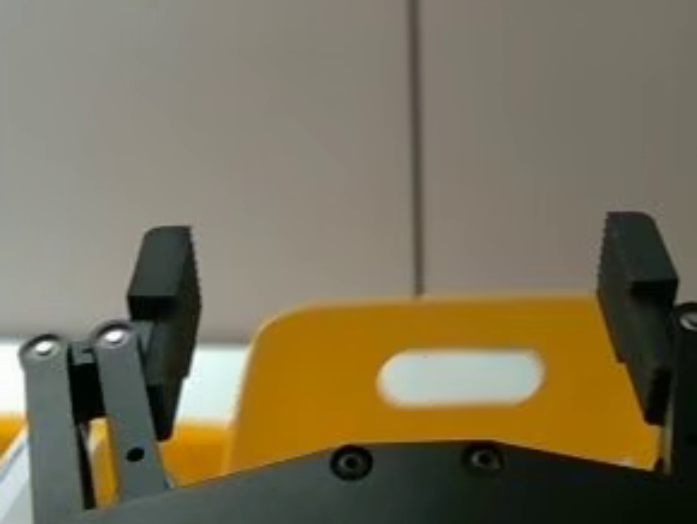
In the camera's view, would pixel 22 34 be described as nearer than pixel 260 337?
No

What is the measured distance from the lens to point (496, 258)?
555 mm

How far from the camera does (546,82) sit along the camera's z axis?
1.647 ft

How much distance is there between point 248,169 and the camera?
0.55m

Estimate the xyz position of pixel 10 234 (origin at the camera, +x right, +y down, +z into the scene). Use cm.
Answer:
(-21.0, -1.8, 59.2)

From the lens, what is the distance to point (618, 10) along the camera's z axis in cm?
48.0

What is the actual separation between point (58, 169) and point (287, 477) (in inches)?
18.87

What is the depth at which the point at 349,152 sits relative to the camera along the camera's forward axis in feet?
1.76

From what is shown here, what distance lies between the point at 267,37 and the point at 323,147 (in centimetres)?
7.1

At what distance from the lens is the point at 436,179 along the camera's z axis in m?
0.54

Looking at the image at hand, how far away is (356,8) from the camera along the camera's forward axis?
1.625ft

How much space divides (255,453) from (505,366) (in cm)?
21.5

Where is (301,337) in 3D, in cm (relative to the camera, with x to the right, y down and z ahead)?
(-2.1, 3.3, 43.1)

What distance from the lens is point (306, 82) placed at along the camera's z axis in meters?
0.52

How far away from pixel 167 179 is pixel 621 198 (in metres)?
0.26

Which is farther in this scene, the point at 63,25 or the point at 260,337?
the point at 63,25

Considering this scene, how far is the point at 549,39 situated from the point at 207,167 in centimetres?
20.8

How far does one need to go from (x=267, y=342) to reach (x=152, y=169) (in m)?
0.18

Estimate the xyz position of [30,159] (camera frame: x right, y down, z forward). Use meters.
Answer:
(-0.191, -0.062, 0.564)

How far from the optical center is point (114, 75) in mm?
530
